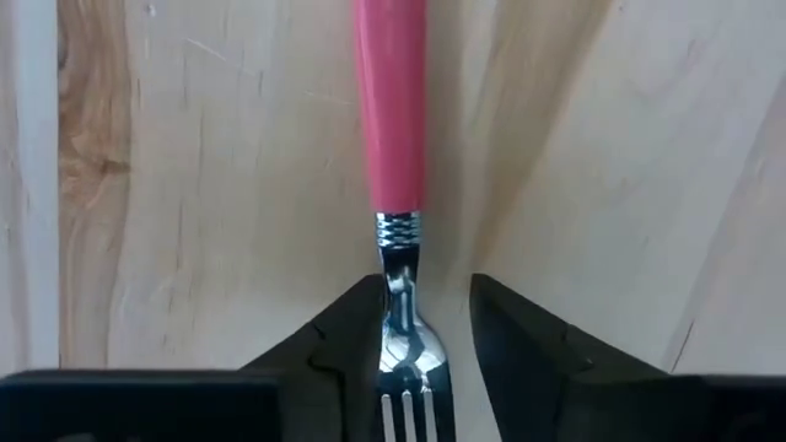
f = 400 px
Give the pixel coordinates of a pink handle. If something is missing from the image, reply 'unknown'. [391, 98]
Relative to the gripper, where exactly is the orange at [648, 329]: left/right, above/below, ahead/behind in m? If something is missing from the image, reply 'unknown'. unknown
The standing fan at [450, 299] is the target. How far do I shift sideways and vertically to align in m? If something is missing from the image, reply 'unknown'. unknown
